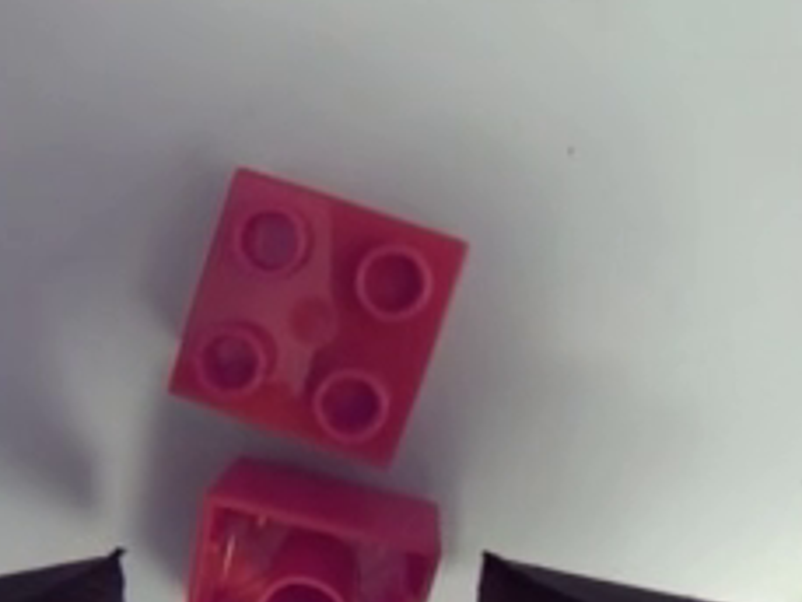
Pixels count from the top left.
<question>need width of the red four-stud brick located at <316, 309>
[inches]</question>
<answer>1.2 inches.</answer>
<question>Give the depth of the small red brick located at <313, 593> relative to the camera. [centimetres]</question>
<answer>11.0 centimetres.</answer>
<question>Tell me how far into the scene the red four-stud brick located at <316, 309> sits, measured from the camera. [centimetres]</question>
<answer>10.1 centimetres.</answer>
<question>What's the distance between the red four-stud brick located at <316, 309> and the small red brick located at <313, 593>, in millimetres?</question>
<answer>40 millimetres.</answer>
